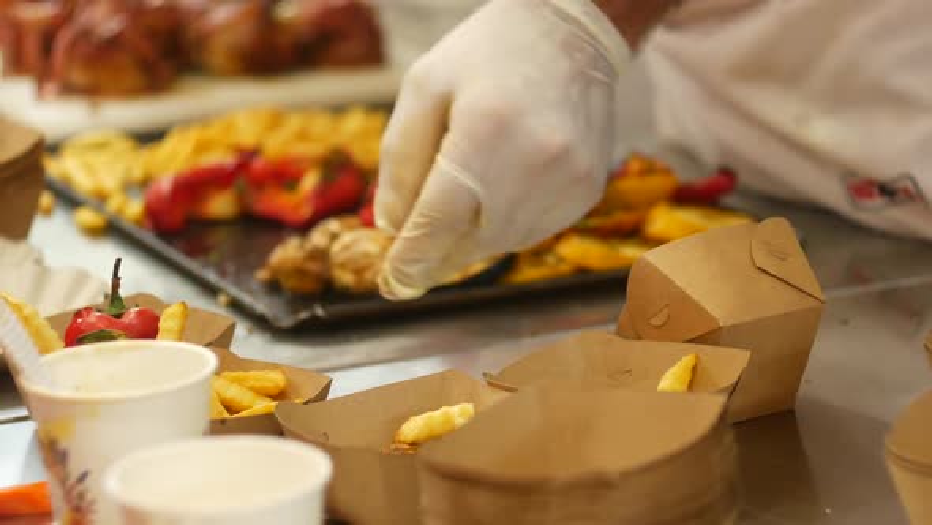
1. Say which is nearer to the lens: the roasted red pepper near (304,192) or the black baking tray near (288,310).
The black baking tray
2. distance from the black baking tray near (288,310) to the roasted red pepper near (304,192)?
180 millimeters
